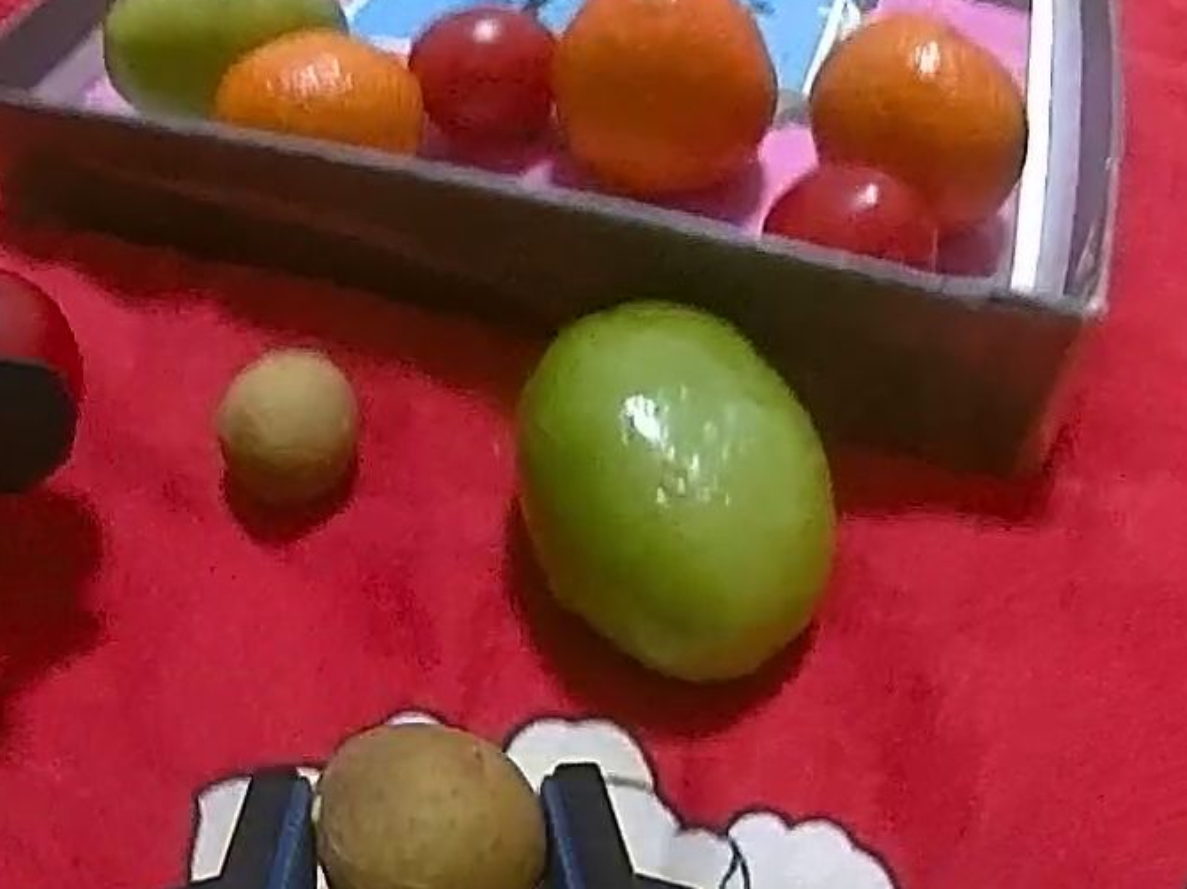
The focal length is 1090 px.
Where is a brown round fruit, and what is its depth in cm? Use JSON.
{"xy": [429, 826], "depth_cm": 10.6}
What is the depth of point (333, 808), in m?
0.11
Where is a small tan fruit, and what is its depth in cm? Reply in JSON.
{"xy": [291, 409], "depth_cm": 17.0}
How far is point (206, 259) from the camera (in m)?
0.21
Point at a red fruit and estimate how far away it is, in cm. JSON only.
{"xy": [853, 209], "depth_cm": 15.4}
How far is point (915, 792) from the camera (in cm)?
13.0
